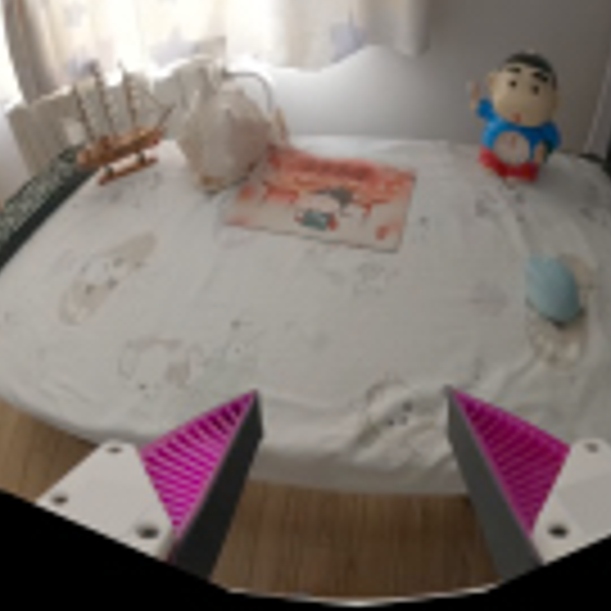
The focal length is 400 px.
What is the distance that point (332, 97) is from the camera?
0.87 m

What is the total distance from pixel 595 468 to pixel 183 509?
108mm

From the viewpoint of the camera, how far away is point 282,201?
596 mm

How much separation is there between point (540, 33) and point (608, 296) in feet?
2.06

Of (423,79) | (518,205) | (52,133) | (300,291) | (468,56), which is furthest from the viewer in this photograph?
(52,133)

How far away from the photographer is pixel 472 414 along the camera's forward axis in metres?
0.13

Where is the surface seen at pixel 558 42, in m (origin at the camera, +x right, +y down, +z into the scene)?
(0.557, -0.574, 0.600)

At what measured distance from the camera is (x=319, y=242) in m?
0.54

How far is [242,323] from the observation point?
0.46 metres

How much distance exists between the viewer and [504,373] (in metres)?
0.39

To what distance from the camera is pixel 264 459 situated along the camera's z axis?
382 mm

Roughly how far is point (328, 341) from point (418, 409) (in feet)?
0.41

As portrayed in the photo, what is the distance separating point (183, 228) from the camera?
0.57 meters

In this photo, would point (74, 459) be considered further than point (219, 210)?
Yes

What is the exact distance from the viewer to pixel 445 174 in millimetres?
606

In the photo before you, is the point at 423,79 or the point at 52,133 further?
the point at 52,133

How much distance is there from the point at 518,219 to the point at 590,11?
58.7cm

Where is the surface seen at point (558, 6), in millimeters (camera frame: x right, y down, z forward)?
(536, -635, 534)

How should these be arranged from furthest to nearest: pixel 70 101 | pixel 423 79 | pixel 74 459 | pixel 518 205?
pixel 74 459 > pixel 70 101 > pixel 423 79 > pixel 518 205

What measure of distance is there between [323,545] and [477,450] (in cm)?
107.1

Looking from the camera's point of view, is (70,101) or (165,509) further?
(70,101)

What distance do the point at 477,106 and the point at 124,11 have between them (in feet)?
2.59

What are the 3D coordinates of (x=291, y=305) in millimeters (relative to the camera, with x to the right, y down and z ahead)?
(-16, 0, 474)
